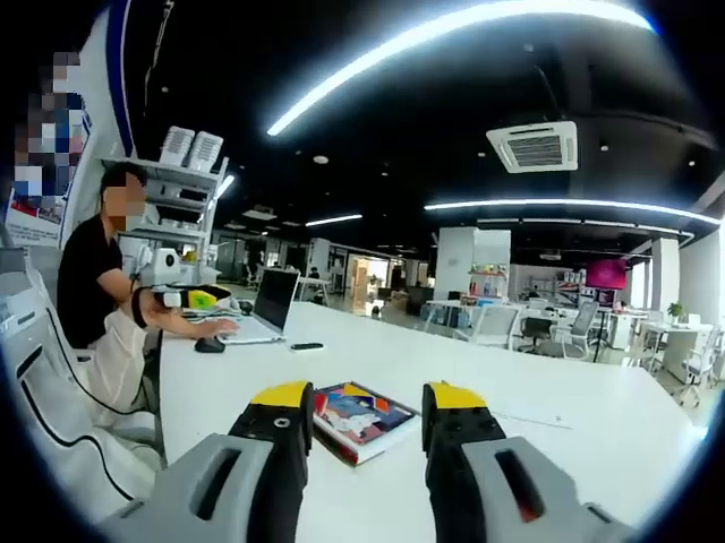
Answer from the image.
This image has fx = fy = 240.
* **white table visible:** yep
